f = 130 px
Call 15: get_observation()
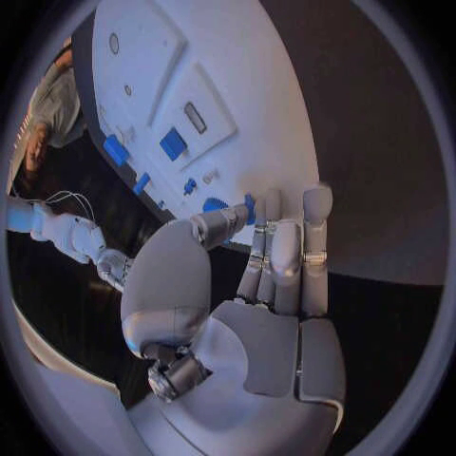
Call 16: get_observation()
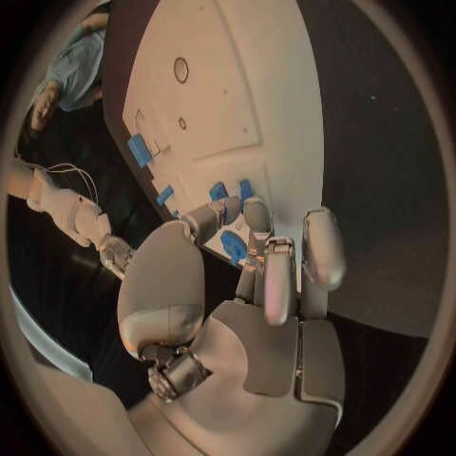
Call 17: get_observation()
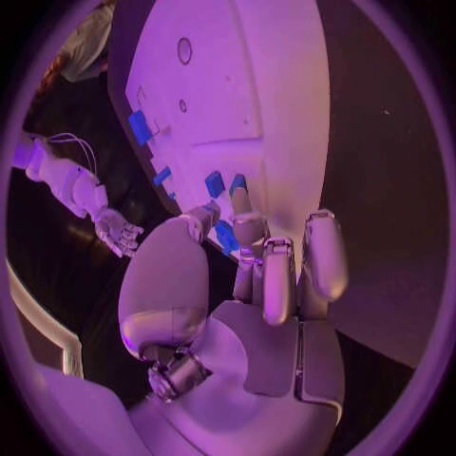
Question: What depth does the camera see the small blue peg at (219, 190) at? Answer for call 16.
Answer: approximately 15.0 centimetres

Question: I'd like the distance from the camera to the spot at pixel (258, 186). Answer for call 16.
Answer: approximately 12.4 centimetres

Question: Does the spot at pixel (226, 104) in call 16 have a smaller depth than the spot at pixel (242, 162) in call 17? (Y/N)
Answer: Y

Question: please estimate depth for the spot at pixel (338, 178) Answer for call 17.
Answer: approximately 7.1 centimetres

